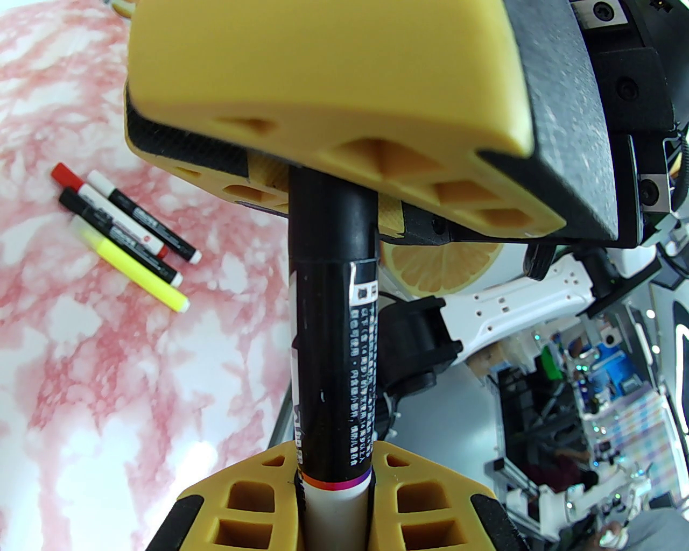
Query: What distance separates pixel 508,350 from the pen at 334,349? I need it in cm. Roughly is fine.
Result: 77 cm
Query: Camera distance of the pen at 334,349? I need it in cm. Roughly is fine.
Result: 6 cm
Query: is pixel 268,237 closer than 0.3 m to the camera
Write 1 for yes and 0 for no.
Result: 0
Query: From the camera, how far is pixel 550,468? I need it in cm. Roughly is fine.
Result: 228 cm
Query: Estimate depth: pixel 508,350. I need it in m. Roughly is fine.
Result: 0.72 m
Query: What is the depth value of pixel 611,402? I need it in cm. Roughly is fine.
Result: 226 cm
